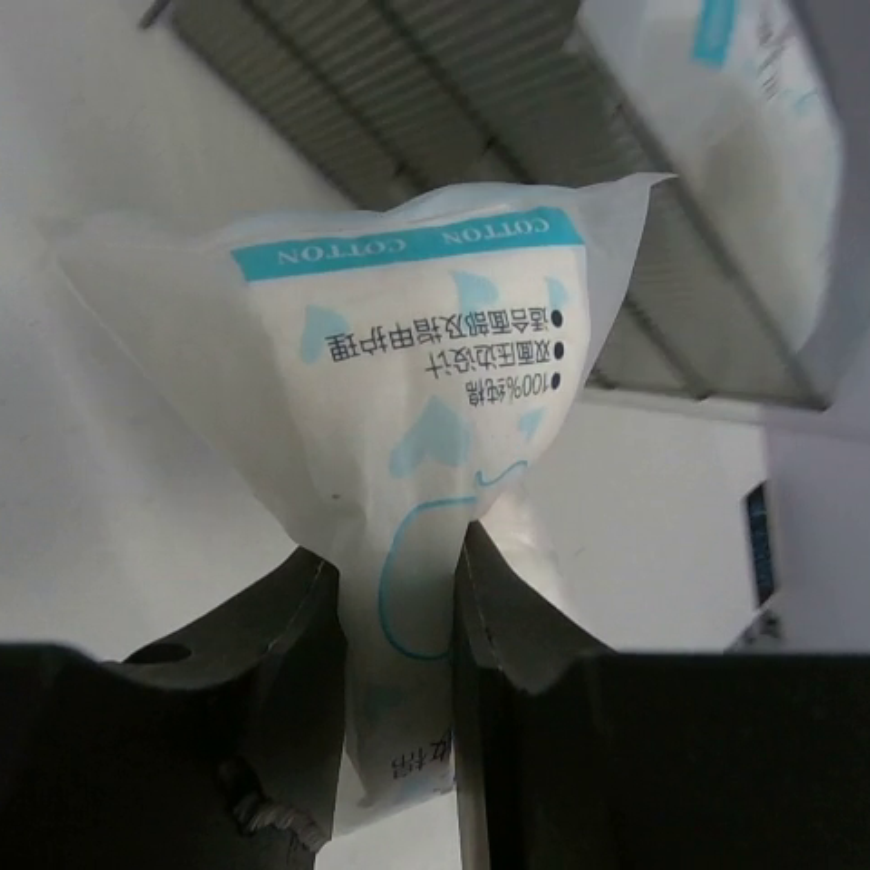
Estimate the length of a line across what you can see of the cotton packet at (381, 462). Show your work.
True size ≈ 10.0 cm
Edge pixels: (361, 210), (409, 803)
Apparent size = √((409 - 361)² + (803 - 210)²) = 595 px
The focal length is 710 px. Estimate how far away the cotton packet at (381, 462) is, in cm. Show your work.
Distance from the camera = focal length · true size / apparent size = 710 · 10.0 / 595 = 11.9 cm
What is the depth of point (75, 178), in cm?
24.8
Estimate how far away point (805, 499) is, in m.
0.55
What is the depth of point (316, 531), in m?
0.11
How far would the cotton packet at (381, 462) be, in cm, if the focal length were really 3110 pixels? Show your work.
Distance from the camera = focal length · true size / apparent size = 3110 · 10.0 / 595 = 52.3 cm
